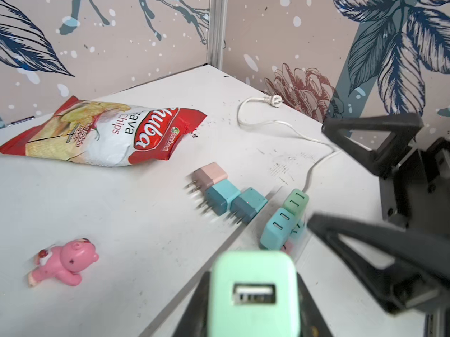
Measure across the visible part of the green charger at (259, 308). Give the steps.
Actual size: about 2.6 cm
Opposite edges: (208, 308), (298, 308)
Apparent size = 298 - 208 = 90 px
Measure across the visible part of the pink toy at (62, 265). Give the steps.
Actual size: about 4.3 cm
Opposite edges: (57, 246), (67, 284)
Apparent size = sqrt((67 - 57)^2 + (284 - 246)^2) = 39 px
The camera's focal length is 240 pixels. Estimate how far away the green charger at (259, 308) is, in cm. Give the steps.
Depth = focal length * actual size / apparent size = 240 * 2.6 / 90 = 6.9 cm
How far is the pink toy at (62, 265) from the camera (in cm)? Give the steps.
Depth = focal length * actual size / apparent size = 240 * 4.3 / 39 = 26.5 cm
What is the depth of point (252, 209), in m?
0.37
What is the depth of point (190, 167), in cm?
44.8
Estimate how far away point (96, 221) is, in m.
0.34
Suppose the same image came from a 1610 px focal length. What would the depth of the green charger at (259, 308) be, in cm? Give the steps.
Depth = focal length * actual size / apparent size = 1610 * 2.6 / 90 = 46.5 cm
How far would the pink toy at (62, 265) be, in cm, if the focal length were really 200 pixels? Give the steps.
Depth = focal length * actual size / apparent size = 200 * 4.3 / 39 = 22.1 cm
